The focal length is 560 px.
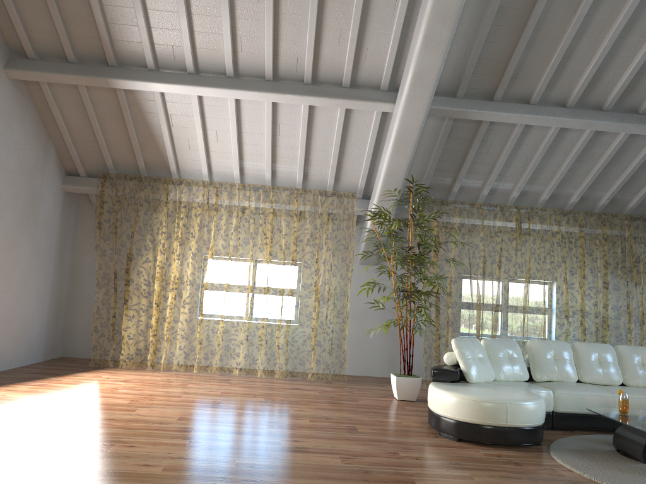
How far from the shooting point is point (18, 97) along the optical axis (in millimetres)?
6290

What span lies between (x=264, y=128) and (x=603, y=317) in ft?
40.1

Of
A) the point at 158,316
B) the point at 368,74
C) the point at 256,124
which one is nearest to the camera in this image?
the point at 368,74

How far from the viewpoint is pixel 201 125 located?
681 centimetres

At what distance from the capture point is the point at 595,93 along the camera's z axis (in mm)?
6256

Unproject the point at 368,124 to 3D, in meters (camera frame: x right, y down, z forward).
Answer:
(0.55, -1.43, 6.78)

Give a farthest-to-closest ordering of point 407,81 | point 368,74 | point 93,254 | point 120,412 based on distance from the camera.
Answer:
point 93,254 > point 368,74 > point 407,81 > point 120,412

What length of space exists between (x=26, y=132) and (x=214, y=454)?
15.8 ft

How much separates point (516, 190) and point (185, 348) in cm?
1053

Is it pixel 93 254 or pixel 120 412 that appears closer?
pixel 120 412

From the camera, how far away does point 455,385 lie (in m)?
4.92

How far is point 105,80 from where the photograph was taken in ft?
19.7

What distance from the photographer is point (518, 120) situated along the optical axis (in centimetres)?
629

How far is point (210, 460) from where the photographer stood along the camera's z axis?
11.3 feet

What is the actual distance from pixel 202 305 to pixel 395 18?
18395 mm

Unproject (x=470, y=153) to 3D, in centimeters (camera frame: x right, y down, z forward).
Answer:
(186, -112, 706)

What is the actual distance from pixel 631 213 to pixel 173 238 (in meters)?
11.9

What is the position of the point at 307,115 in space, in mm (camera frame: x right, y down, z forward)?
(-183, -1494, 6608)

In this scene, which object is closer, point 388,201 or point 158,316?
point 388,201

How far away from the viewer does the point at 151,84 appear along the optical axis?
19.8 feet

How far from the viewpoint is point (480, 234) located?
510 inches

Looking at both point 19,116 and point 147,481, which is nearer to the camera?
point 147,481

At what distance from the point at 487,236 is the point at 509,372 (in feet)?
25.0
